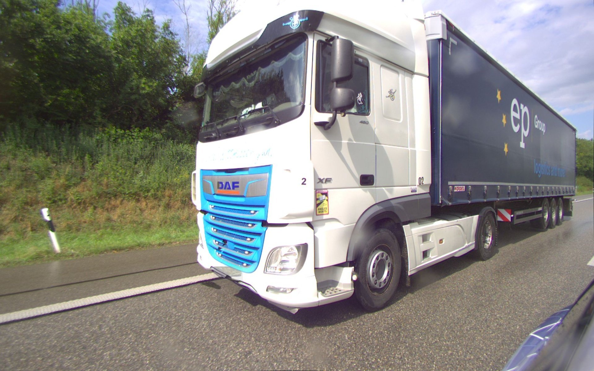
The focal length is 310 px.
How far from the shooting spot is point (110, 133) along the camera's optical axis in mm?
12607

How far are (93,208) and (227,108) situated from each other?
7.34 metres

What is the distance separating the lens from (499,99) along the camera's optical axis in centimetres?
616

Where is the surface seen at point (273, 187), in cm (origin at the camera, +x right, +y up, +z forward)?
(-23, -6, 344)

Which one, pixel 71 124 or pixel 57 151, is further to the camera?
pixel 71 124

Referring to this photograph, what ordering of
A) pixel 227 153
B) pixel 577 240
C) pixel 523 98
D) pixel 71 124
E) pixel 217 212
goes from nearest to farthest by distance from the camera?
pixel 227 153, pixel 217 212, pixel 523 98, pixel 577 240, pixel 71 124

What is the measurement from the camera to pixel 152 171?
1187cm

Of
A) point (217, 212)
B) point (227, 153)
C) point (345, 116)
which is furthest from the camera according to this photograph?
point (217, 212)

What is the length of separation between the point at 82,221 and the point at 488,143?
10.6 meters

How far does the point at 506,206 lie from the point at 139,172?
11.5 m

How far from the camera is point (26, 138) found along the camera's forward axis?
36.5ft

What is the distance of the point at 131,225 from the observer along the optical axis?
375 inches

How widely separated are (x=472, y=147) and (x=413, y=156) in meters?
1.93

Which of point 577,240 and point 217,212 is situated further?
point 577,240

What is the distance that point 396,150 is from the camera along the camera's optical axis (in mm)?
3896

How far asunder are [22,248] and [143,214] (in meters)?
3.75

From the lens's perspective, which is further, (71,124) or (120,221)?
(71,124)

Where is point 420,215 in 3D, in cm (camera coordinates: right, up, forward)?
(176, -45, 426)

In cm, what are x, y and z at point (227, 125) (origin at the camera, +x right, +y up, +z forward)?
(-94, 78, 440)

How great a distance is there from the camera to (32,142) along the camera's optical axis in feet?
36.8

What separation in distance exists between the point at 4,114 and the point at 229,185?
43.5 ft

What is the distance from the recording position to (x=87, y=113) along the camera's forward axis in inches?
569

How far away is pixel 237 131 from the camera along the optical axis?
13.5 feet
